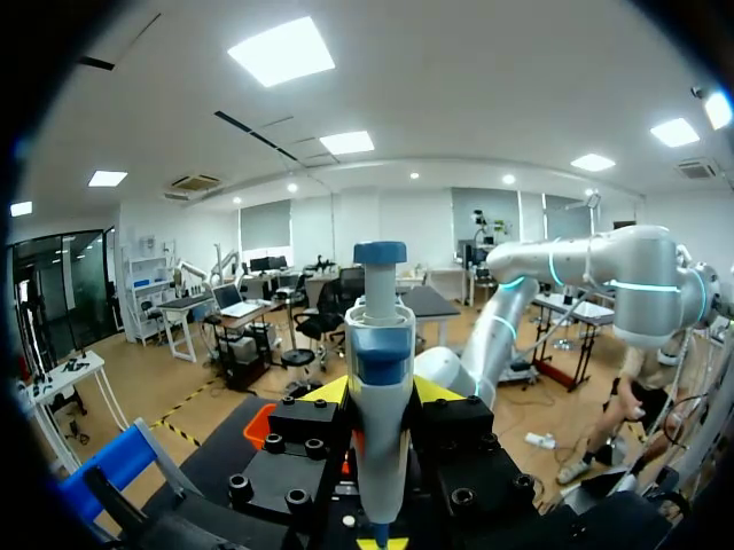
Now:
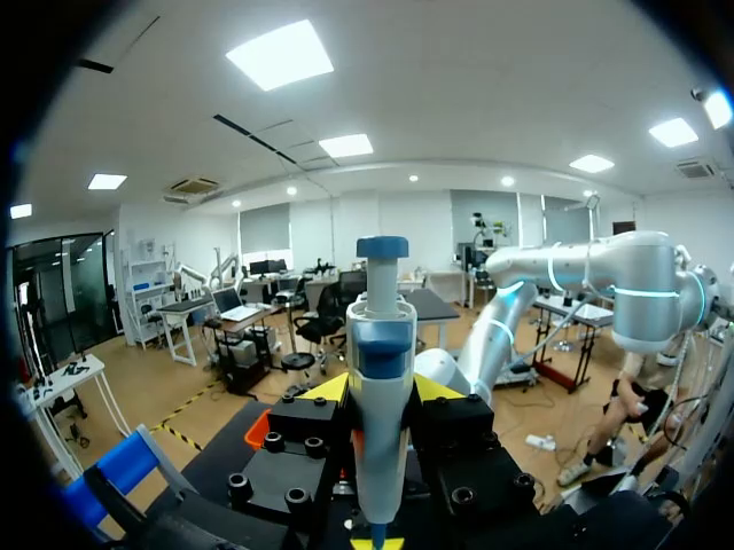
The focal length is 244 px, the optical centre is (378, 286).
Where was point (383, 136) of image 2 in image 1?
[383, 134]
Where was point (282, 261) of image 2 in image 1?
[283, 258]
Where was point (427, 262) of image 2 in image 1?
[427, 260]
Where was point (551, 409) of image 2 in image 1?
[550, 407]
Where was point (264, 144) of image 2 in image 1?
[265, 141]
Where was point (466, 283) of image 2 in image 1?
[466, 281]
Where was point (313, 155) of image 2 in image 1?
[314, 152]
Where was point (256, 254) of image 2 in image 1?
[256, 251]
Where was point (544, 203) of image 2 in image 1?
[545, 201]
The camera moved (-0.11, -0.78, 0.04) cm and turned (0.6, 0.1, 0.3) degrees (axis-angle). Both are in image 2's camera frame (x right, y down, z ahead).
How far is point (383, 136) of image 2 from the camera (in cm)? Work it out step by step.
Match in image 1: (383, 134)
Lens distortion: too large to triangulate
Depth by eye ≈ 255.4 cm
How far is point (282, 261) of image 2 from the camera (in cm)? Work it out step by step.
Match in image 1: (283, 258)
Lens distortion: small
With the camera's turn undone = (283, 258) rotated by (-0.6, -0.1, -0.3) degrees = (282, 261)
Parallax in x = 282 − 282 = 0 px, too small to triangulate
Depth by eye ≈ 534.1 cm
